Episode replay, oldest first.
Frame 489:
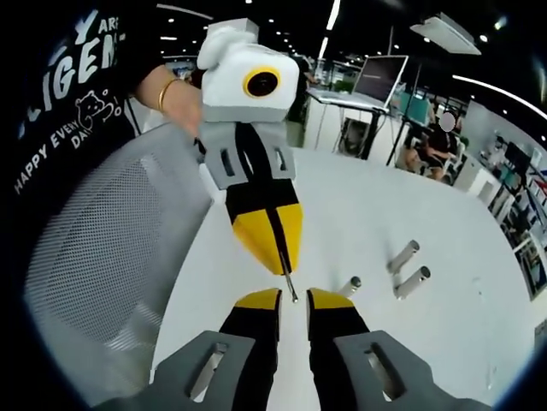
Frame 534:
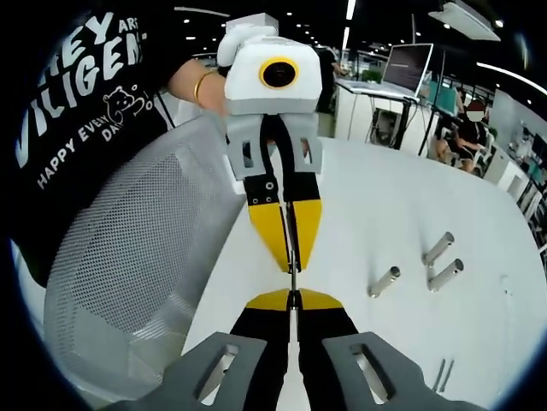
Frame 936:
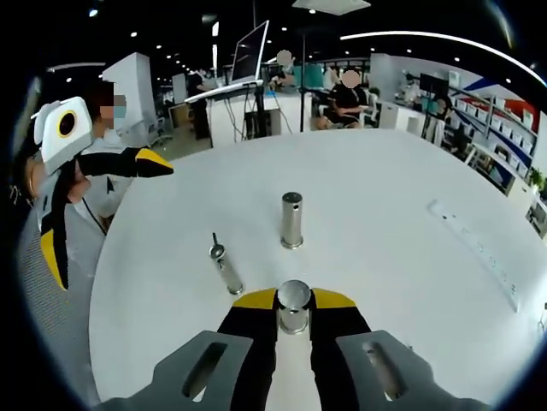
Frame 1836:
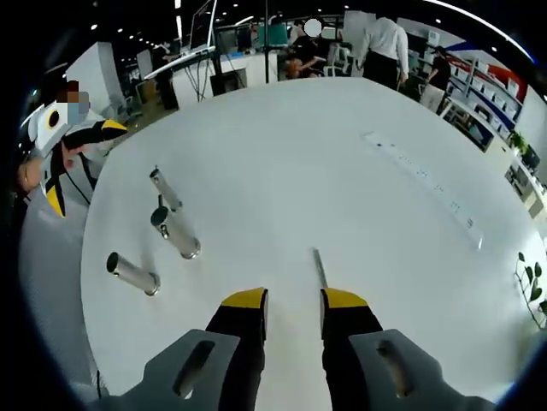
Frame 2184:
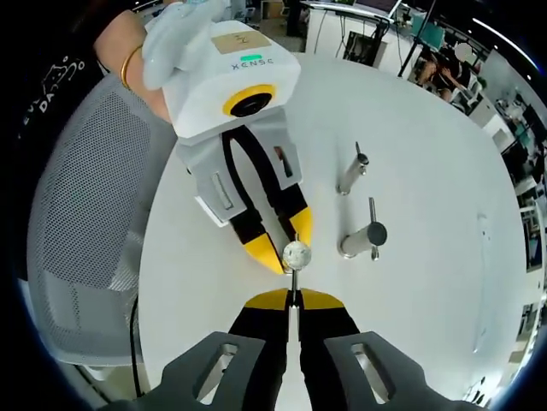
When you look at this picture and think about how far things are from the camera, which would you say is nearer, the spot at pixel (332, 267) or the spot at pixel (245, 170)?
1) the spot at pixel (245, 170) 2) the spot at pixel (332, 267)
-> 2
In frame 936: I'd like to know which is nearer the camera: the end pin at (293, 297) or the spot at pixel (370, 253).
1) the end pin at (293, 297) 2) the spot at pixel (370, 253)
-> 1
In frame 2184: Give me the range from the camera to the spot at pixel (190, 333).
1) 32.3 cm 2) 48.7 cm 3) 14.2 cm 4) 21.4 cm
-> 3
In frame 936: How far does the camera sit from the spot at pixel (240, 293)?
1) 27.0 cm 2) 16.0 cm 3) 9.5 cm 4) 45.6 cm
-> 2
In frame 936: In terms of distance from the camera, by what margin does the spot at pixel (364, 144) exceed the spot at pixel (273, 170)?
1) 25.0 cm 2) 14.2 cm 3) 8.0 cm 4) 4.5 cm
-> 2
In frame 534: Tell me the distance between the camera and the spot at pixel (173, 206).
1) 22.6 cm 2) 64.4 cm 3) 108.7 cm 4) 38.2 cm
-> 1
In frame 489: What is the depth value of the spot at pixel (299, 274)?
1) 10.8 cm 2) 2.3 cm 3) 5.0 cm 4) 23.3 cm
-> 4
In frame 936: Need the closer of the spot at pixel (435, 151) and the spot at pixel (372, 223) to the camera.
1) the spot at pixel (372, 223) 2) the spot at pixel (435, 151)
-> 1
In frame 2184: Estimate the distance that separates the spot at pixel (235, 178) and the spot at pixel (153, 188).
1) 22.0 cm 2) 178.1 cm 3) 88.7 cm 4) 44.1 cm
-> 1
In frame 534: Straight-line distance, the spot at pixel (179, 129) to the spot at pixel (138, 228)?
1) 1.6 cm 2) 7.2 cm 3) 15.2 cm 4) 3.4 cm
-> 3
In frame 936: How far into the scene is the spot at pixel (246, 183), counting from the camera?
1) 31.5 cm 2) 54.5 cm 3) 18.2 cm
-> 1
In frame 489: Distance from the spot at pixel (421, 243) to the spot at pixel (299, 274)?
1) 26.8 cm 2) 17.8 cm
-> 1
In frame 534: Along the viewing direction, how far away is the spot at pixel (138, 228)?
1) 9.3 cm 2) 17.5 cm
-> 2
